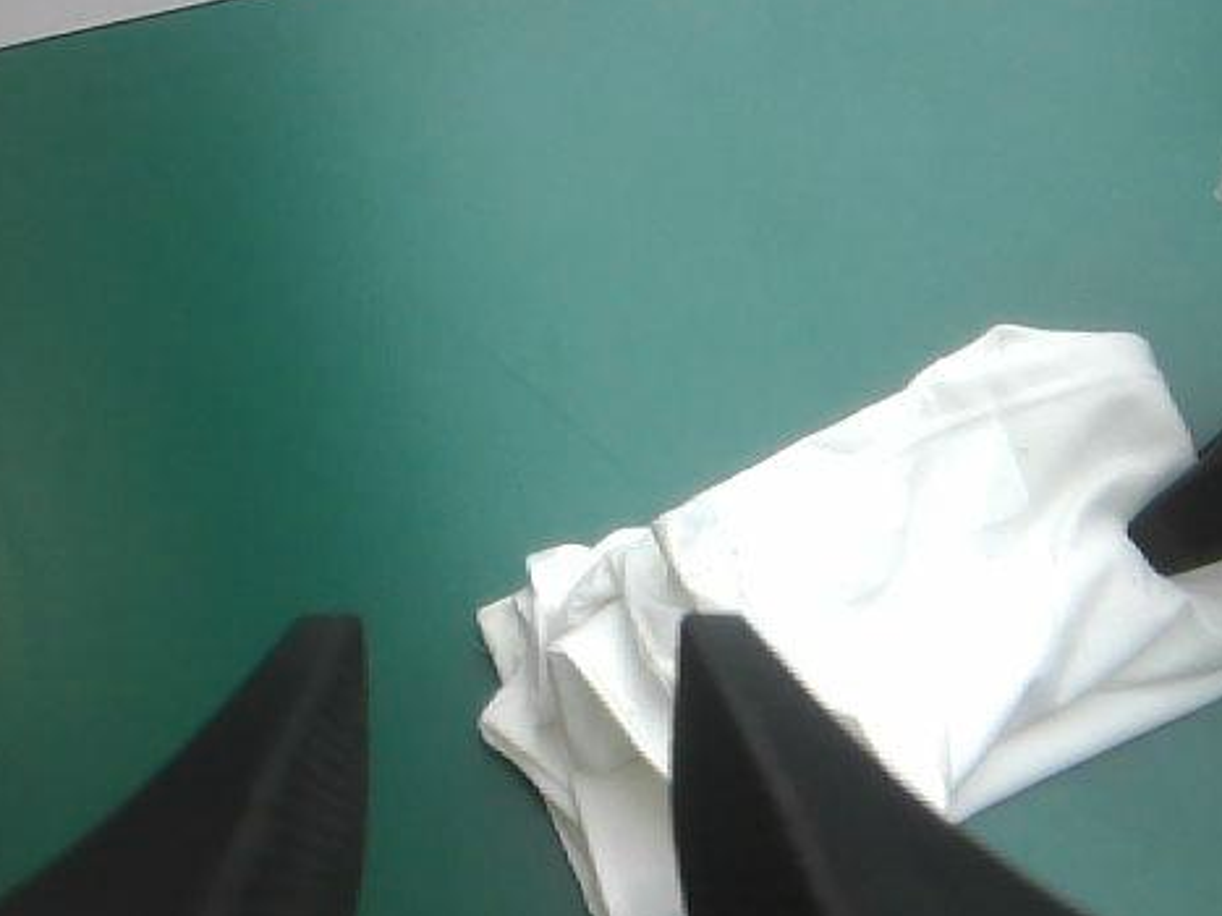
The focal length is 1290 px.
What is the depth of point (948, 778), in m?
0.43
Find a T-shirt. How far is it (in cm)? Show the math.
Position in the image: (922, 563)
Edge pixels: (781, 451), (964, 819)
Size in pixels = √((964 - 781)² + (819 - 451)²) = 411 px
Actual size ≈ 14.1 cm
Depth = focal length × actual size / size in pixels = 1290 × 14.1 / 411 = 44.3 cm
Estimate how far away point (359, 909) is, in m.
0.43
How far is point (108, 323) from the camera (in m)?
0.55
